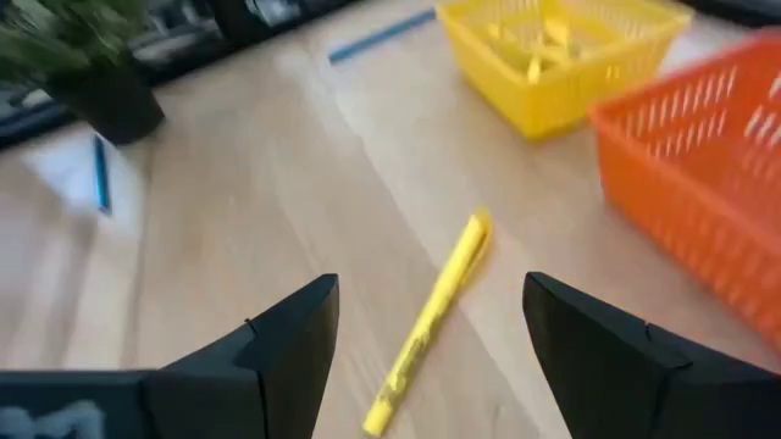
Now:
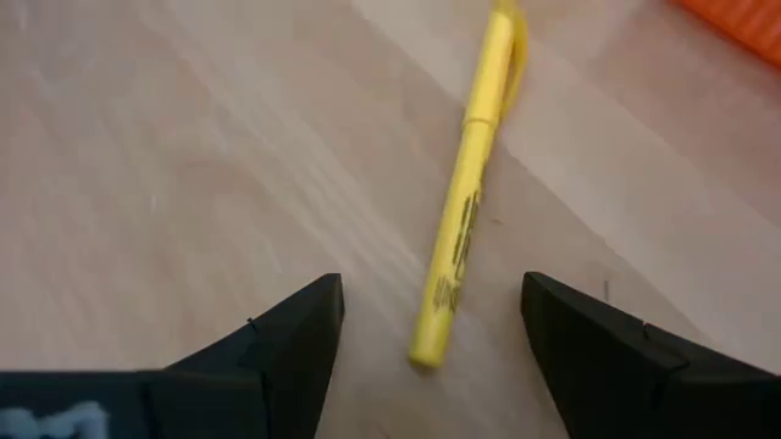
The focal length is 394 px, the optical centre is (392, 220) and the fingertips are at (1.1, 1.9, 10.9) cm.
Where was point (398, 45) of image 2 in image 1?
[415, 234]
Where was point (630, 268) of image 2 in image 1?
[517, 400]
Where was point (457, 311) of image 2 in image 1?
[397, 407]
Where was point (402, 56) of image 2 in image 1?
[415, 242]
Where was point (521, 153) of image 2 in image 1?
[470, 312]
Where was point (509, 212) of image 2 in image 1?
[449, 354]
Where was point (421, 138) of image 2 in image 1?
[410, 296]
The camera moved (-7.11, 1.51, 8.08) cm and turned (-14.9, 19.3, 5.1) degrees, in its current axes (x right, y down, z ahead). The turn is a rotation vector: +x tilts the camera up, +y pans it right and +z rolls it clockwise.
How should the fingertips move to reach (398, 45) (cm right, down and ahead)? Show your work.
Same point in image 1: (415, 234)
Lens distortion: small
Corrected for the turn = (415, 234) rotated by (14.9, -19.3, -5.1) degrees = (274, 132)
Shift in x = 274 - 398 = -124 px
Pixels from centre = 274 - 392 = -118 px
Depth = (focal length * move right - pixels from centre * move ahead) / shift = (394 * (-7.11) - (-118) * 8.08) / (-124) = (-2801.34 - (-953.44)) / (-124) = -1847.9 / (-124) = 14.9 cm
Right of the camera = (x - centre x) * depth / focal length = (398 - 392) * 14.9 / 394 = 0.2 cm
Down from the camera = (y - centre y) * depth / focal length = (45 - 220) * 14.9 / 394 = -6.6 cm
From the fingertips = (right, down, depth) - fingertips = (0.2, -6.6, 14.9) - (1.1, 1.9, 10.9) = (-0.9, -8.5, 4.0) cm
Between the fingers? no
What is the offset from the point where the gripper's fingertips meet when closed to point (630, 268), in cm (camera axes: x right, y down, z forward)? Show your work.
Same point in image 1: (517, 400)
Lens distortion: small
Corrected for the turn = (517, 400) rotated by (14.9, -19.3, -5.1) degrees = (385, 276)
Shift in x = 385 - 630 = -245 px
Pixels from centre = 385 - 392 = -7 px
Depth = (focal length * move right - pixels from centre * move ahead) / shift = (394 * (-7.11) - (-7) * 8.08) / (-245) = (-2801.34 - (-56.56)) / (-245) = -2744.78 / (-245) = 11.2 cm
Right of the camera = (x - centre x) * depth / focal length = (630 - 392) * 11.2 / 394 = 6.8 cm
Down from the camera = (y - centre y) * depth / focal length = (268 - 220) * 11.2 / 394 = 1.4 cm
From the fingertips = (right, down, depth) - fingertips = (6.8, 1.4, 11.2) - (1.1, 1.9, 10.9) = (5.7, -0.5, 0.3) cm
Between the fingers? no
